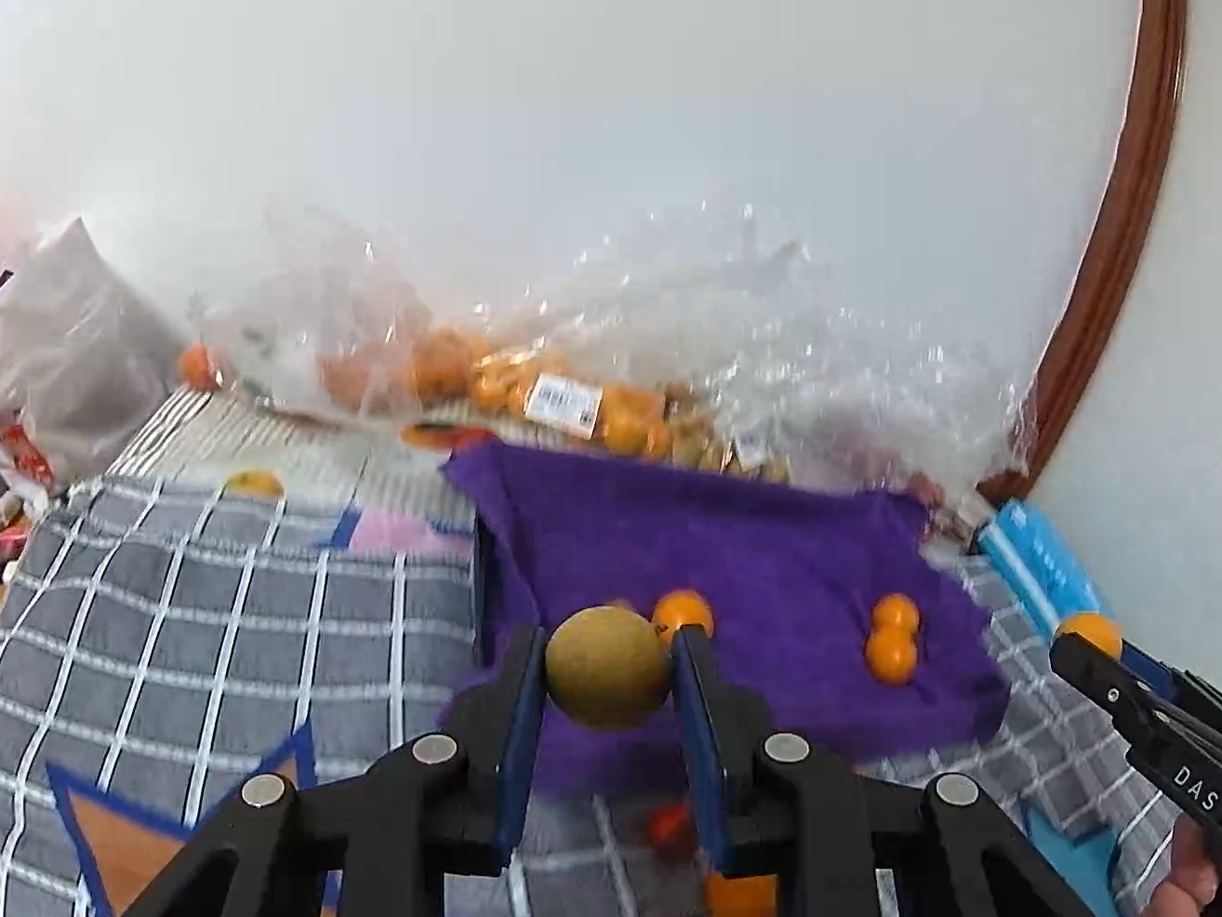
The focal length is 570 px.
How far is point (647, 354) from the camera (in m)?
0.459
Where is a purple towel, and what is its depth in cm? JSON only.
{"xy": [790, 569], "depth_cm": 38.8}
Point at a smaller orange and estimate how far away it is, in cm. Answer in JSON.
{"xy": [887, 653], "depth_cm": 31.1}
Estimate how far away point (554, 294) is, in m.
0.429
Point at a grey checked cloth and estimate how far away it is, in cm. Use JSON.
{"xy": [169, 628], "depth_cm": 21.0}
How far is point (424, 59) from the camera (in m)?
0.349
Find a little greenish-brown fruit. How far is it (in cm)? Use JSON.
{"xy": [608, 673], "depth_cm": 10.7}
